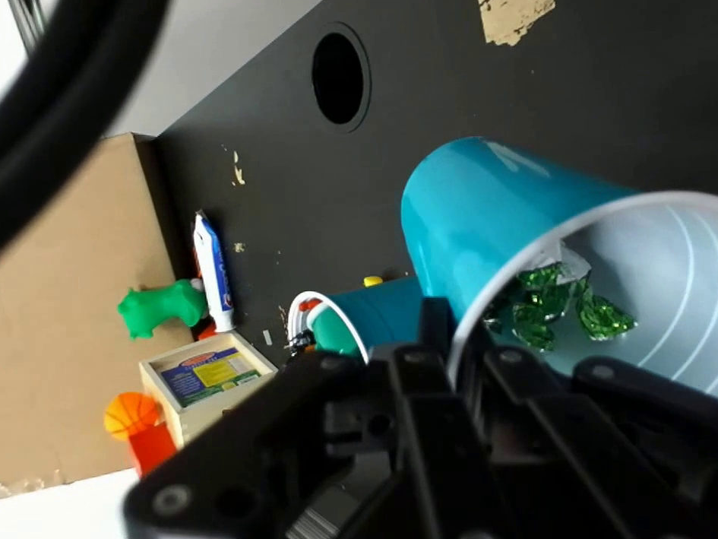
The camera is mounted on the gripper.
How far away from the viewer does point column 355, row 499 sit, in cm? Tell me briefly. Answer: The camera depth at point column 355, row 499 is 64.1 centimetres.
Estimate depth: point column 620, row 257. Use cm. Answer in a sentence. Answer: Measured from the camera, point column 620, row 257 is 20.7 centimetres away.
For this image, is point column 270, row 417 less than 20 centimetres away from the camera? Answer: Yes.
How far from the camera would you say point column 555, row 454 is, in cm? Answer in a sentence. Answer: As far as I can tell, point column 555, row 454 is 9.7 centimetres from the camera.
